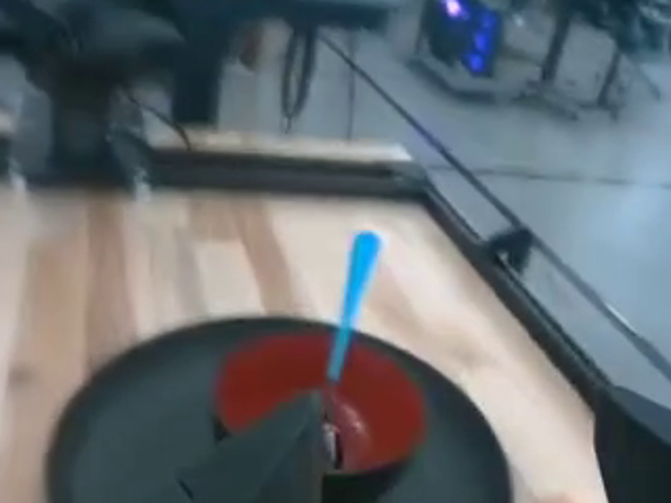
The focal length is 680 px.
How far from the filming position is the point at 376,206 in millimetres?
767

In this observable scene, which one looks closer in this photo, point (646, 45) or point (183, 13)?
point (183, 13)

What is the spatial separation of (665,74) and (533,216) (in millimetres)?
3329

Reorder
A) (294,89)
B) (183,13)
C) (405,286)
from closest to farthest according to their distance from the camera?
(405,286), (183,13), (294,89)

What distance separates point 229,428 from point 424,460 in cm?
14.2

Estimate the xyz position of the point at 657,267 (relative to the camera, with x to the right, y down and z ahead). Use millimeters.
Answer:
(1453, 69, 2953)

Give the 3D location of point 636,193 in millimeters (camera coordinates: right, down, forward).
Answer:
(1728, -332, 3795)

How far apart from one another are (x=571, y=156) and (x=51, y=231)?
3.91 m

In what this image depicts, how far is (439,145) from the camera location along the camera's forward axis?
3797 mm

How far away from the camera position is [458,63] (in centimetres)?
494.0

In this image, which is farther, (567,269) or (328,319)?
(567,269)

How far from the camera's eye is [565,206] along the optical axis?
134.00 inches

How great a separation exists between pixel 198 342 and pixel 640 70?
19.719ft

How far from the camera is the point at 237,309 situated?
54.1 cm

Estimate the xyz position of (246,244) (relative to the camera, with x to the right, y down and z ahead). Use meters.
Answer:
(-0.080, -0.006, 0.638)

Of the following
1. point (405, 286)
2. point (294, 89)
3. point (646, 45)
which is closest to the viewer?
point (405, 286)

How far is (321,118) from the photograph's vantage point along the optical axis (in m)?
3.84

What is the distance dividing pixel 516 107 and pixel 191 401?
4775 mm

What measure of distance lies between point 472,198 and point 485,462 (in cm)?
299.1

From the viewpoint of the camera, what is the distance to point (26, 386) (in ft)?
1.40

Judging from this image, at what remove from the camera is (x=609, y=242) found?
3.12 metres

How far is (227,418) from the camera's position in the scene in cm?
33.3
